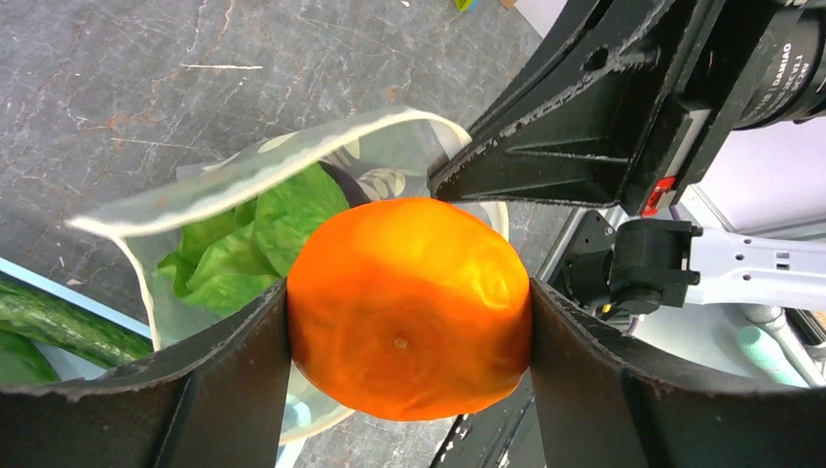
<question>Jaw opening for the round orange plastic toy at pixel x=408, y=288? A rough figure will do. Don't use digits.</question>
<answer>seventy millimetres</answer>
